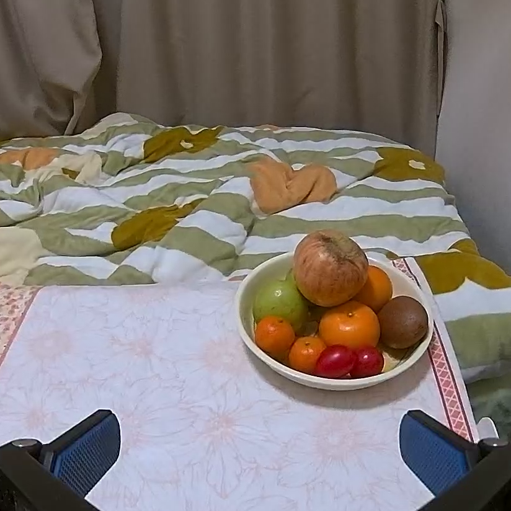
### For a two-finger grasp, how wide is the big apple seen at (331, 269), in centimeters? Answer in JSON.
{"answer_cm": 7.0}

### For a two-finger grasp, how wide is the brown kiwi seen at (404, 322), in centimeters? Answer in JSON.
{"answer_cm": 4.7}

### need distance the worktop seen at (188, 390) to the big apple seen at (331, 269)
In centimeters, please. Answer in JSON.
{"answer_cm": 17.1}

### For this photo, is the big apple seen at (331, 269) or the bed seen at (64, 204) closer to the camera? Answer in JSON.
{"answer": "big apple"}

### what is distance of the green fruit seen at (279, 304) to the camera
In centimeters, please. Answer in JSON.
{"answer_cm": 44.2}

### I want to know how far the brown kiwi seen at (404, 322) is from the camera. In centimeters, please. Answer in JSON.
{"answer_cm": 42.0}

